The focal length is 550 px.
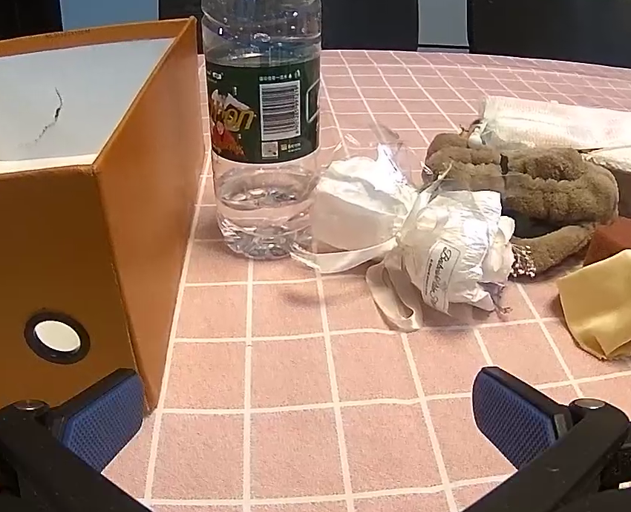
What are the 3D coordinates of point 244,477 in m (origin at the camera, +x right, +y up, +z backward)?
(-0.029, -0.090, -0.213)

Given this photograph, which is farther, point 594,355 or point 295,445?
point 594,355

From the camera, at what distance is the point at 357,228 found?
0.286 meters

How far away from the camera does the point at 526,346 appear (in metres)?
0.283

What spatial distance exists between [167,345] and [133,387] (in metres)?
0.147

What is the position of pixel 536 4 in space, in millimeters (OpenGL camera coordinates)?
(388, 438, -851)

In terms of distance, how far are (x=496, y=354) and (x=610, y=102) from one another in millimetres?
590

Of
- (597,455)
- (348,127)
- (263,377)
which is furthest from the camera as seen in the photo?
(348,127)

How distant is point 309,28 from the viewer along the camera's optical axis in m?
0.264

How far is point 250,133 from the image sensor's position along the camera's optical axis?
27.4 cm

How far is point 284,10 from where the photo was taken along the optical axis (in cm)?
25.3

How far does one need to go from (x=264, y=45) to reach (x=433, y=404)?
187 mm

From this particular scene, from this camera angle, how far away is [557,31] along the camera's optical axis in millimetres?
852

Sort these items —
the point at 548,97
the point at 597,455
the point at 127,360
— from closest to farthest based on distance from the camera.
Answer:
the point at 597,455
the point at 127,360
the point at 548,97

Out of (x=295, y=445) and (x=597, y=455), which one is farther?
(x=295, y=445)

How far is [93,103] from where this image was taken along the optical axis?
0.418 meters

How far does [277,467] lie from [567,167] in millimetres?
243

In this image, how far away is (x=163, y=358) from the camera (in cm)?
25.5

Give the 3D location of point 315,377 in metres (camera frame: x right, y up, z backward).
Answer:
(0.000, -0.058, -0.261)

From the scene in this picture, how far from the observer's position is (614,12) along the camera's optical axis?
2.743 feet

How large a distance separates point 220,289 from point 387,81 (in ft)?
1.624

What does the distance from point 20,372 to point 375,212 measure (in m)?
0.184

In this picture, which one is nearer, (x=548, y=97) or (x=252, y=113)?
(x=252, y=113)
